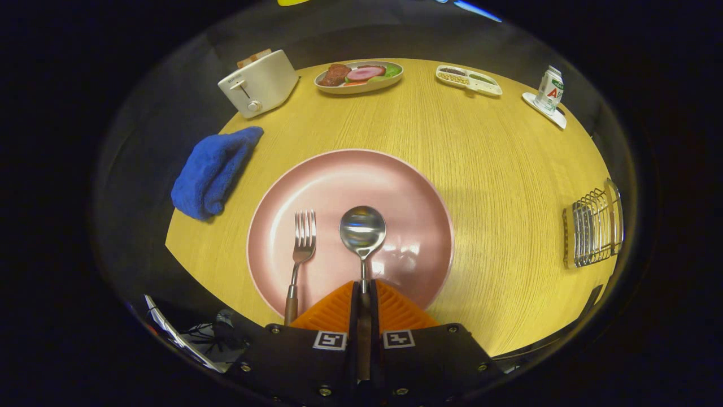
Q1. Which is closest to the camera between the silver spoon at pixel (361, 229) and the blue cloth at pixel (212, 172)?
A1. the silver spoon

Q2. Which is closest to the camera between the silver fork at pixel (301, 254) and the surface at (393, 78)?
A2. the silver fork at pixel (301, 254)

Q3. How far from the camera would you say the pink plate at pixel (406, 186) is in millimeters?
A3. 165 mm

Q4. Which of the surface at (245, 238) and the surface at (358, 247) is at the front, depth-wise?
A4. the surface at (358, 247)

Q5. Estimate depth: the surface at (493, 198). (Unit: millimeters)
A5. 163 mm

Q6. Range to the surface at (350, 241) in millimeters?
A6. 153 mm

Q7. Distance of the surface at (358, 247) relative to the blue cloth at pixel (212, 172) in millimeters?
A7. 223 mm

